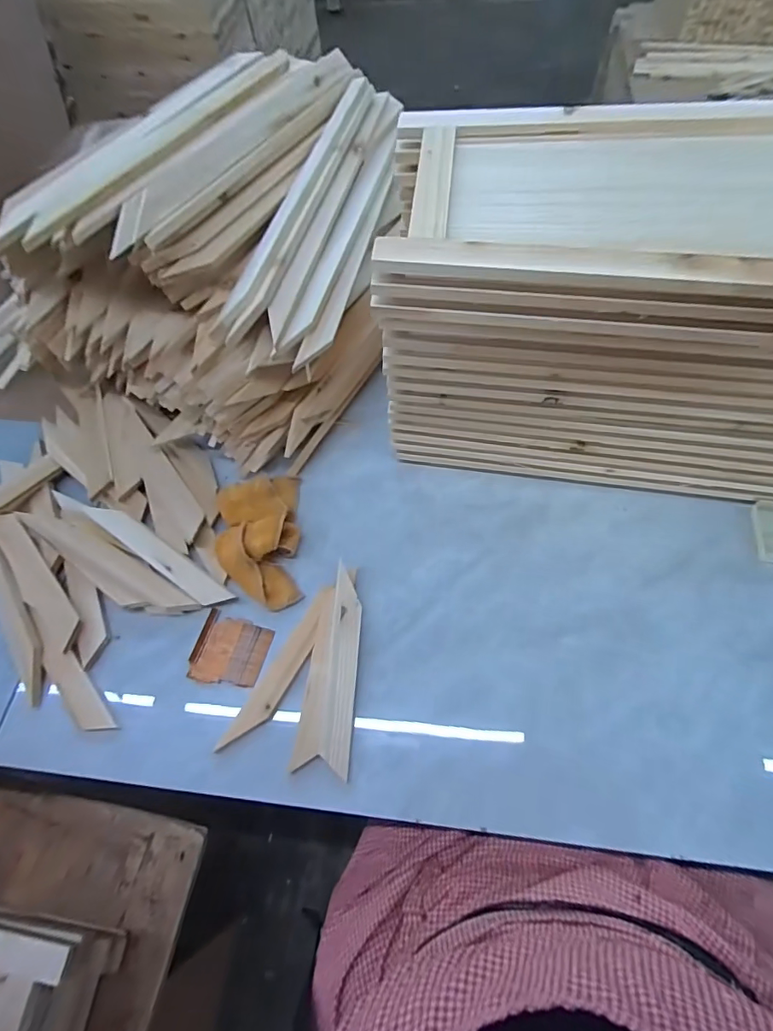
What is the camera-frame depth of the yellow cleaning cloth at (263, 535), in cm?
53.1
